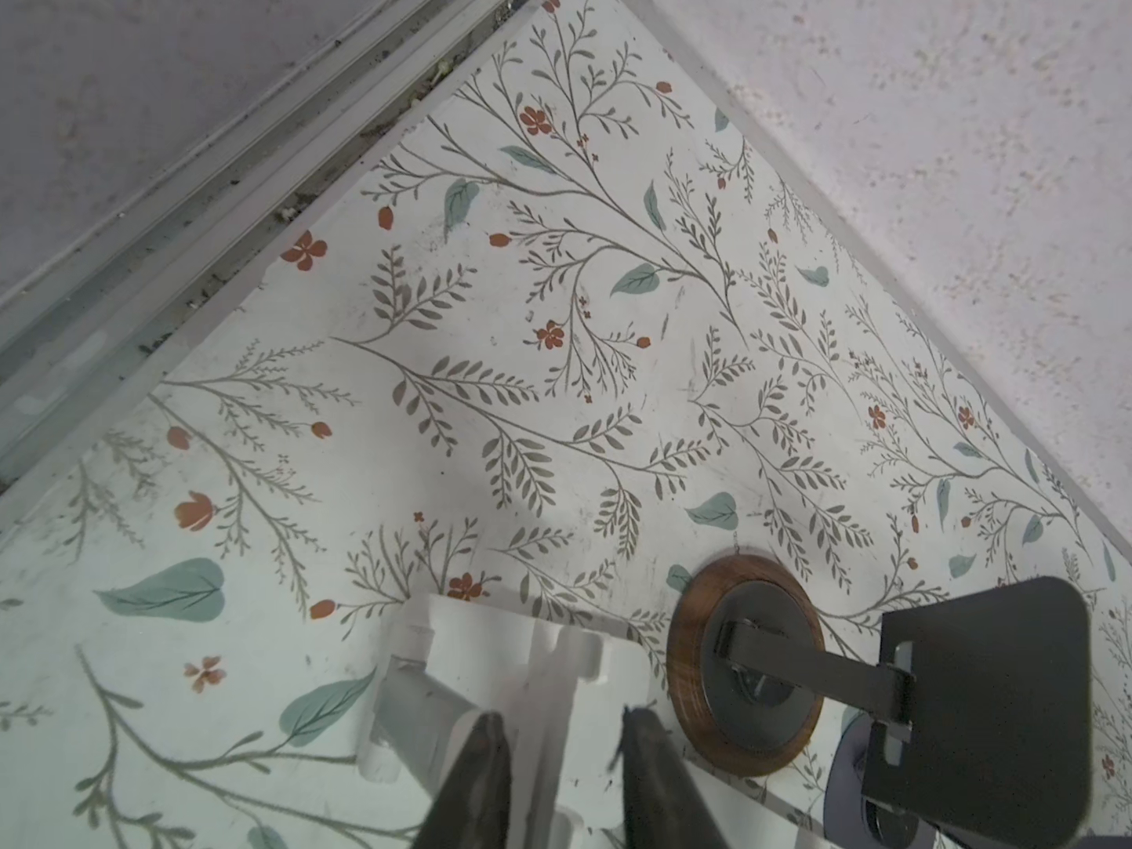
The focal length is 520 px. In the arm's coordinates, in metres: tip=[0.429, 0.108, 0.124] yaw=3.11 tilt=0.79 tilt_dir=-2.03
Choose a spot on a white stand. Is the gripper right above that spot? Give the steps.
White stand: at (499, 658)
Spot straight below the gripper: (567, 742)
Offset right in the picture ≈ 0.021 m, ignoring height (the point only appears left of the landing spot because of the viewpoint)
Offset up in the picture ≈ -0.002 m
Picture right, in the arm's axes = (cos(yaw), sin(yaw)) = (cos(3.11), sin(3.11)) = (-1.000, 0.032)
Picture up, in the arm's axes = (-sin(yaw), cos(yaw)) = (-0.032, -1.000)
Move = offset right × picture right + offset up × picture up = 0.021 × (-1.000, 0.032) + (-0.002) × (-0.032, -1.000) = (-0.021, 0.003) m
New position = tip + move = (0.429, 0.108) + (-0.021, 0.003) = (0.408, 0.111) m
Distance to move = √((-0.021)² + 0.003²) = 0.021 m
Lined up (within 0.02 m)? 0.021 ≥ 0.02, so no
